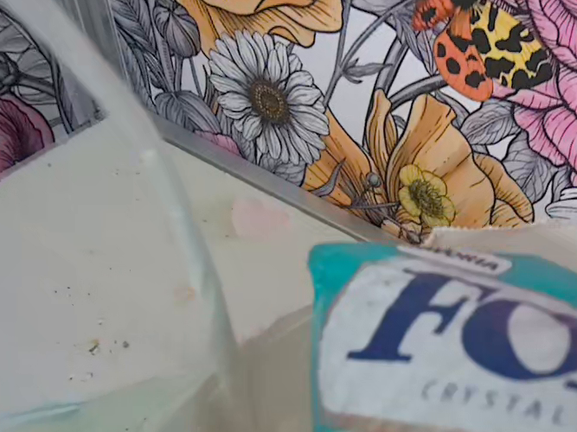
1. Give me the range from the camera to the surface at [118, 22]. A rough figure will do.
About 67 centimeters from the camera.
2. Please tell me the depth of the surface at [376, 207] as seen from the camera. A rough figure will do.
Depth: 57 centimeters.
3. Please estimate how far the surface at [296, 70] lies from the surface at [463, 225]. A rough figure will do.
It comes to 19 centimeters.
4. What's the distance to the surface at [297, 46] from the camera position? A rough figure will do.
I'd say 53 centimeters.
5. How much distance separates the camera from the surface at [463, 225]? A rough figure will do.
The depth is 51 centimeters.
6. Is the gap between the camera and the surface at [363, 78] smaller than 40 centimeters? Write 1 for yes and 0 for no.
0
